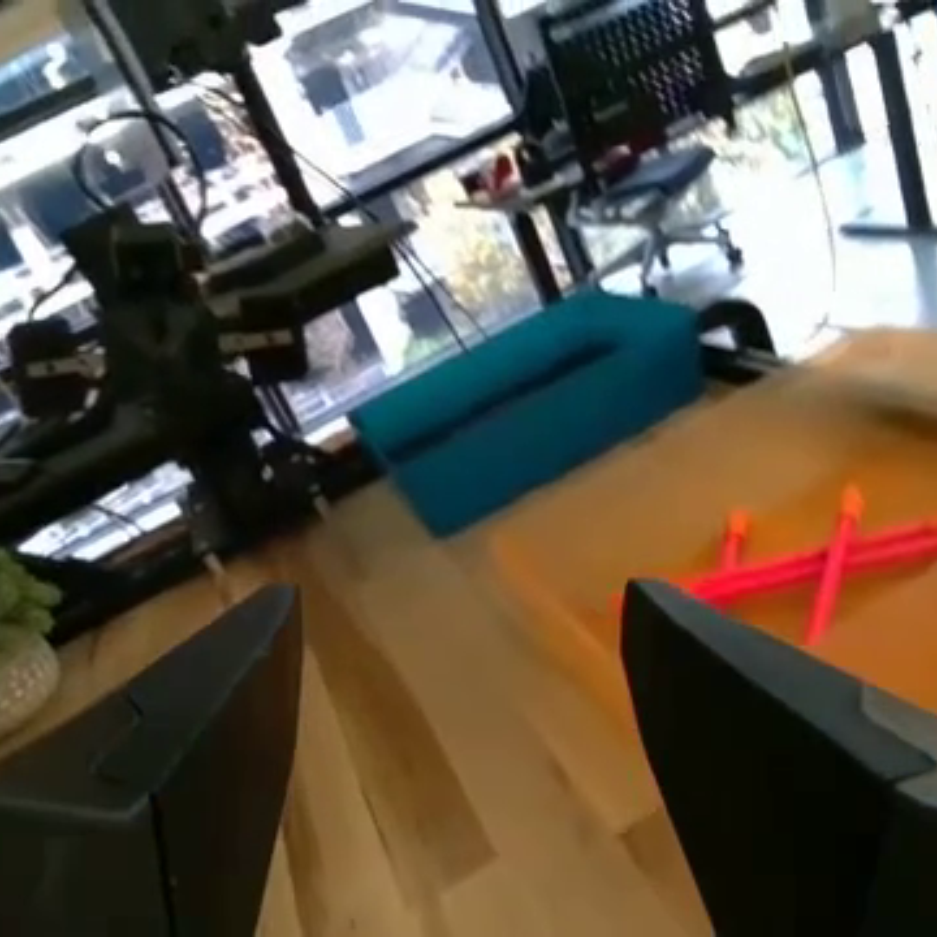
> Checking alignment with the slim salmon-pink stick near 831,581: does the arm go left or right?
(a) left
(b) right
(b)
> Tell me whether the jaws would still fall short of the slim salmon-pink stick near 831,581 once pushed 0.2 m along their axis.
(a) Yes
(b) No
(a)
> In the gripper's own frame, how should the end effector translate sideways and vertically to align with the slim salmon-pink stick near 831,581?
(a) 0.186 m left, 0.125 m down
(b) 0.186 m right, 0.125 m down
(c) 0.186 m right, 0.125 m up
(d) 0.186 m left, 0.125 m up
(b)
